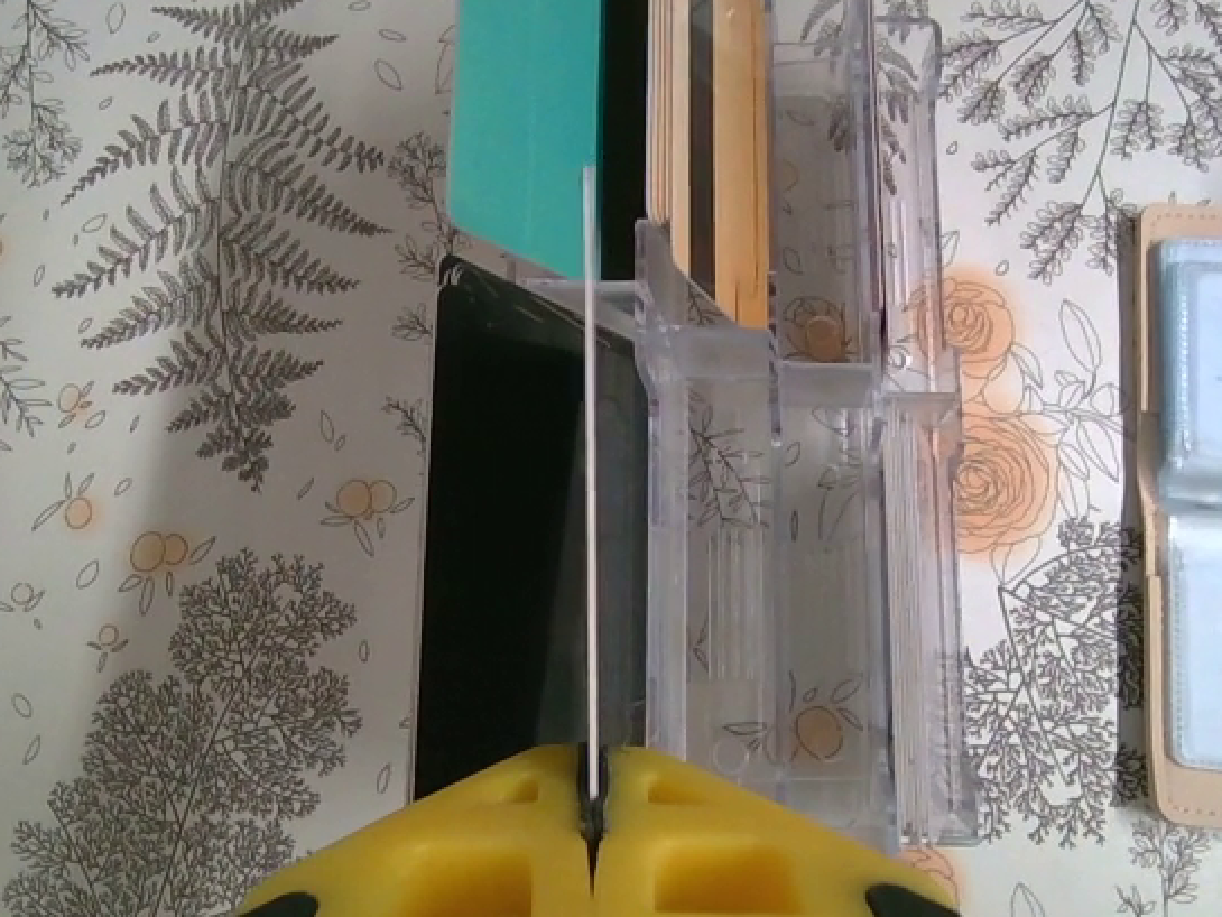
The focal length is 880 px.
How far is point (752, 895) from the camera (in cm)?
7.1
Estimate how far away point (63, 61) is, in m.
0.27
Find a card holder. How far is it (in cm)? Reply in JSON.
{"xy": [1211, 261], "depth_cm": 22.6}
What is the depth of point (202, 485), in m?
0.24
